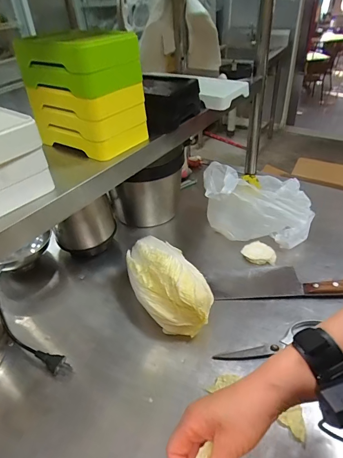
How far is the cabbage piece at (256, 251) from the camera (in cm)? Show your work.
Endpoints: (243, 247), (275, 262)
True size: about 8.2 cm
Apparent size = sqrt((275 - 243)^2 + (262 - 247)^2) = 35 px
Focal length: about 330 px
Depth = focal length * true size / apparent size = 330 * 8.2 / 35 = 77.3 cm
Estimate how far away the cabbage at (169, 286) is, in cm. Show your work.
Endpoints: (134, 244), (202, 327)
True size: about 20.8 cm
Apparent size = sqrt((202 - 134)^2 + (327 - 244)^2) = 107 px
Depth = focal length * true size / apparent size = 330 * 20.8 / 107 = 64.1 cm
